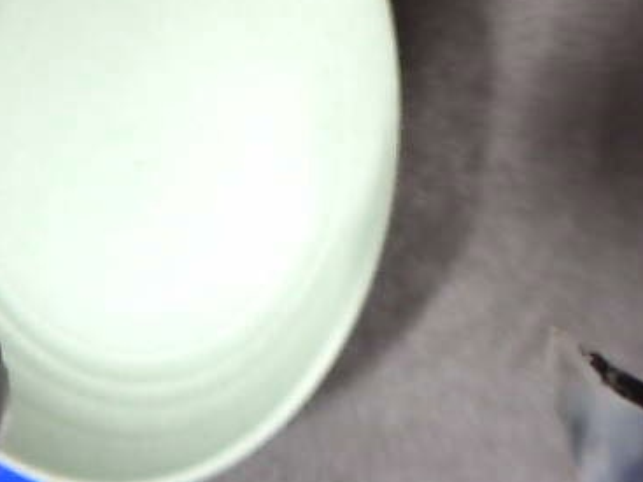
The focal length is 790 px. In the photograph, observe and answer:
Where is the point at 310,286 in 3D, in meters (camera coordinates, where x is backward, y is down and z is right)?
(-0.190, 0.011, -0.003)

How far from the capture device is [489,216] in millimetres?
180

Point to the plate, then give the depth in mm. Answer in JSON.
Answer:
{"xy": [97, 127], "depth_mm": 225}

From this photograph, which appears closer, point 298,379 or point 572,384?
point 572,384

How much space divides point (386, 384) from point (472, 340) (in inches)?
1.00

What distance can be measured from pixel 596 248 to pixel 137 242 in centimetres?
12.3

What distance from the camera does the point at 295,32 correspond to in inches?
7.42

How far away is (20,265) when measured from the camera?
0.813 ft

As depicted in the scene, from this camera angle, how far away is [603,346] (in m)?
0.17

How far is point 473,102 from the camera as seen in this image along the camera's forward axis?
17.8cm

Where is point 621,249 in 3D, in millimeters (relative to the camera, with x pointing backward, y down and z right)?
(-168, 2, 62)

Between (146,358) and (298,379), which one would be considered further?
(146,358)

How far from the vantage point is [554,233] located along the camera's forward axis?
6.84 inches

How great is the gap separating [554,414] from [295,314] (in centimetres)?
6.3

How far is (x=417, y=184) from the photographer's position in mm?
186

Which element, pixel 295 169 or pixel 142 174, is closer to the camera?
pixel 295 169

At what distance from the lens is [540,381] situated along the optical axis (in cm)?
17.9

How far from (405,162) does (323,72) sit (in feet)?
0.10
